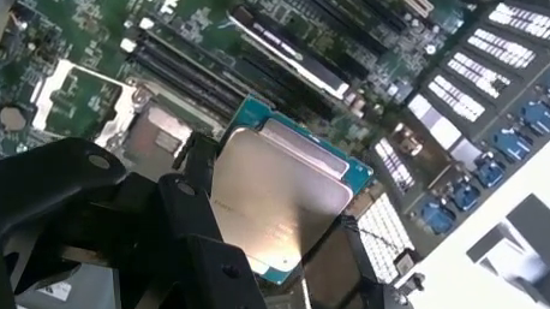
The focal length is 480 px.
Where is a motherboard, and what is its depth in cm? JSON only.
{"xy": [317, 21], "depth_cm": 35.2}
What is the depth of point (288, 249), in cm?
15.7
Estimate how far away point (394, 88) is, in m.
0.378
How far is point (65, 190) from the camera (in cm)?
9.4
